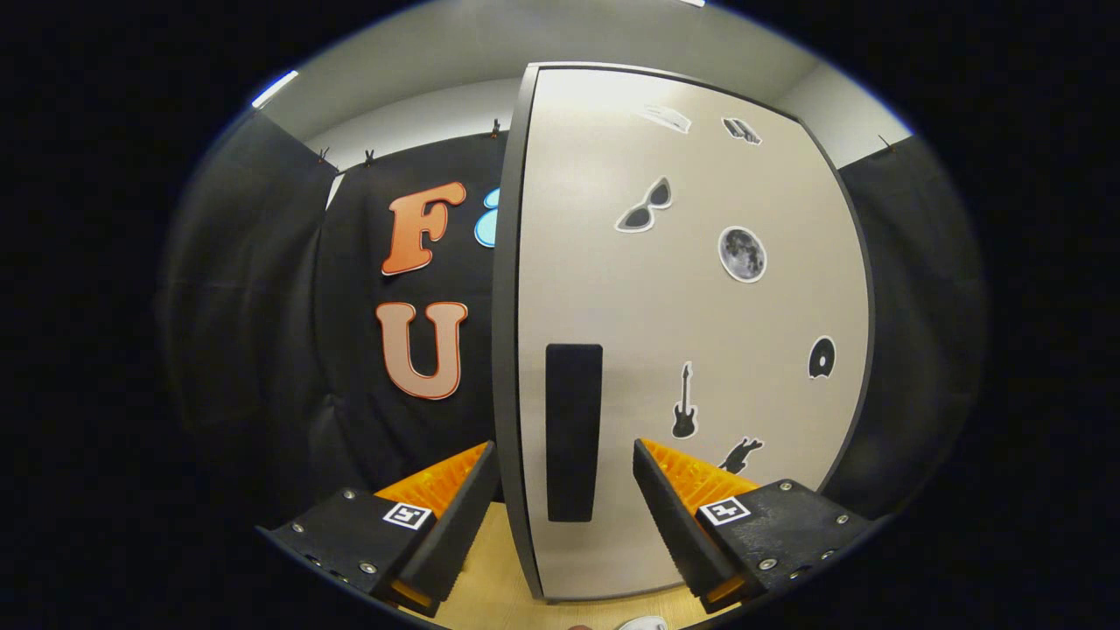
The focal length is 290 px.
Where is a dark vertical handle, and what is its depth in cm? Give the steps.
Location: (573, 360)
Opposite edges: (545, 432), (599, 433)
Apparent size = sqrt((599 - 545)^2 + (433 - 432)^2) = 54 px
True size: about 3.0 cm
Distance from the camera = focal length * true size / apparent size = 290 * 3.0 / 54 = 16.1 cm
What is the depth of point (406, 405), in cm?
69.4
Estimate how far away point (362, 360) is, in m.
0.694
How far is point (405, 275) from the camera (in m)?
0.693
